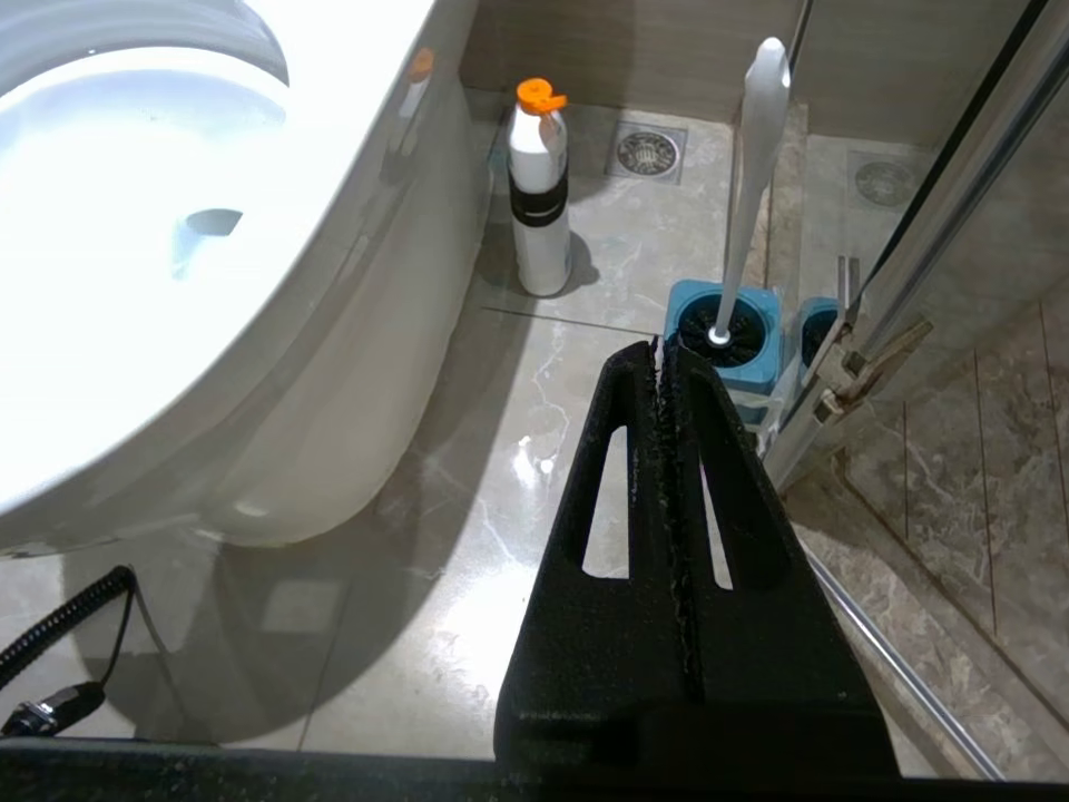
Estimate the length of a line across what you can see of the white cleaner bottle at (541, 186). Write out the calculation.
True size ≈ 5.5 cm
Opposite edges: (510, 187), (567, 186)
Size in pixels = √((567 − 510)² + (187 − 186)²) = 57 px
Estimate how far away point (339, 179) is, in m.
0.407
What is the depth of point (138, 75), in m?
0.546
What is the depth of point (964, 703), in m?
0.595
